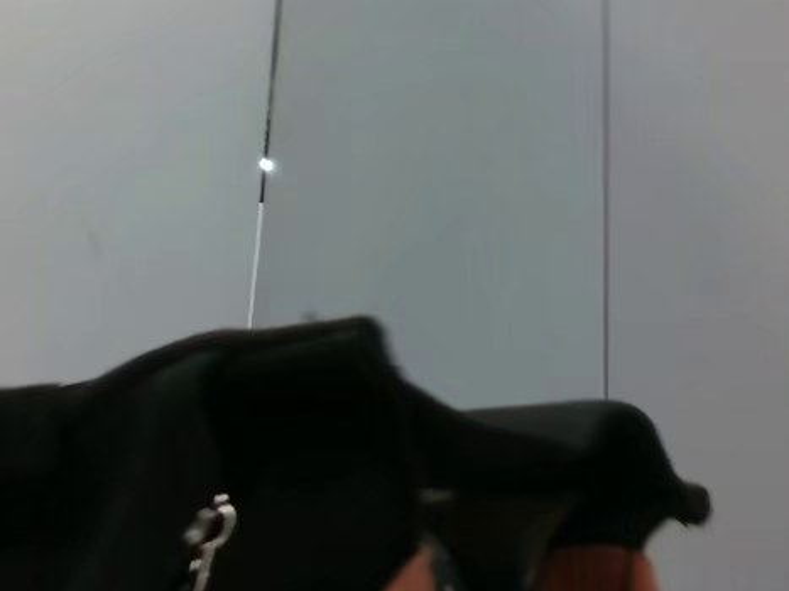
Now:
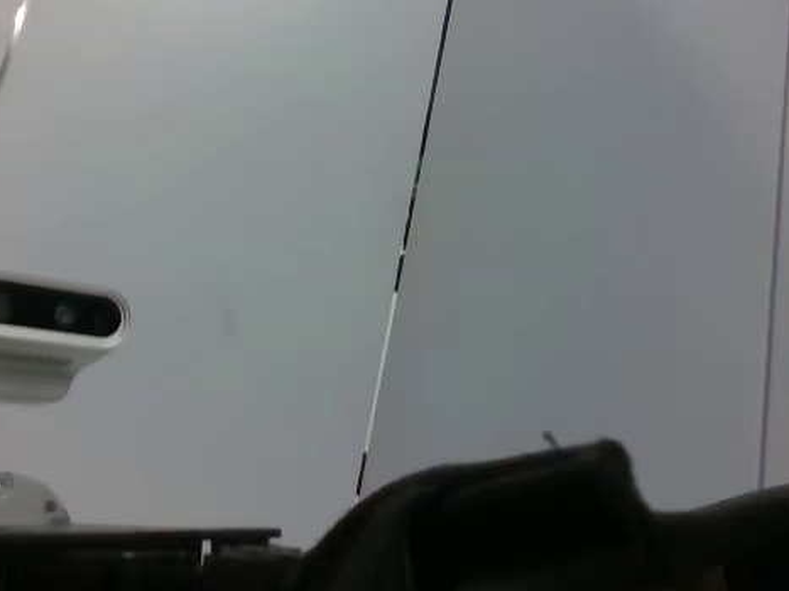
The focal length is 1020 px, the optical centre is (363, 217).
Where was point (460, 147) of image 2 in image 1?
[305, 54]
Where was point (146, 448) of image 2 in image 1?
[0, 372]
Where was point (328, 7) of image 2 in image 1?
out of view
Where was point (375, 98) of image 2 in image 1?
[217, 7]
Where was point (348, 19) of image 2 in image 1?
out of view
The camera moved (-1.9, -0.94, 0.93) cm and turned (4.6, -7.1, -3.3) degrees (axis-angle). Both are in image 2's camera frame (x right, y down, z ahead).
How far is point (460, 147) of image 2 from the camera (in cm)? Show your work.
In image 1: (305, 54)
Lens distortion: small
Corrected for the turn = (305, 54) rotated by (-4.6, 7.1, 3.3) degrees = (439, 138)
Parallax in x = 439 − 460 = -21 px
Pixels from centre = 439 − 363 = 76 px
Depth = (focal length × move right − pixels from centre × move ahead) ÷ parallax = (1020 × (-1.9) − 76 × 0.93) ÷ (-21) = (-1938 − 70.68) ÷ (-21) = -2008.68 ÷ (-21) = 95.7 cm
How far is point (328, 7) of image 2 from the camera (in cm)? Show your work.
In image 1: out of view, so can't triangulate
Depth ≈ 97.0 cm
